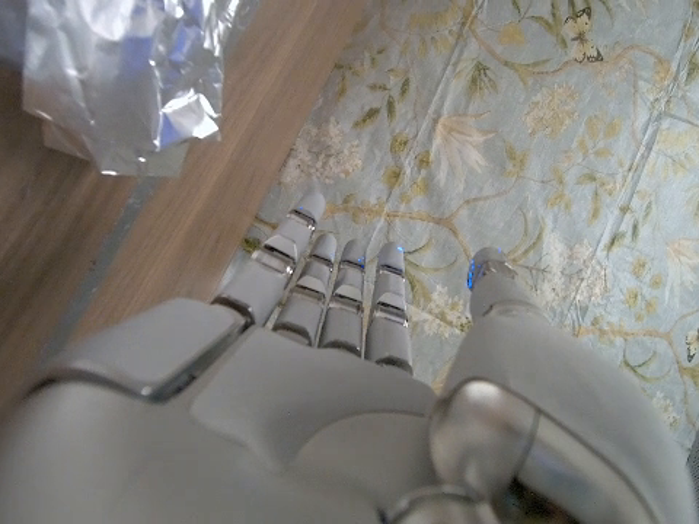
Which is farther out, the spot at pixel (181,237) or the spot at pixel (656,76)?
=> spot at pixel (656,76)
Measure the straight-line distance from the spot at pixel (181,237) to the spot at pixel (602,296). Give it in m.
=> 0.601
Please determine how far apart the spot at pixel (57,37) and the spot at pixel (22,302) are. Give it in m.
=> 0.135
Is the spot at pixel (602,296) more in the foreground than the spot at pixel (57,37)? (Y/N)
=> N
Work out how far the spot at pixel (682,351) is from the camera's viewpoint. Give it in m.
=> 0.534
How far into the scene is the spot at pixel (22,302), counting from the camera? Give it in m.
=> 0.182
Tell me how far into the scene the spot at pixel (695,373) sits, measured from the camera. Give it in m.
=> 0.543
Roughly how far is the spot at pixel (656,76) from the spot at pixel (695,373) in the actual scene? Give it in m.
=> 0.481
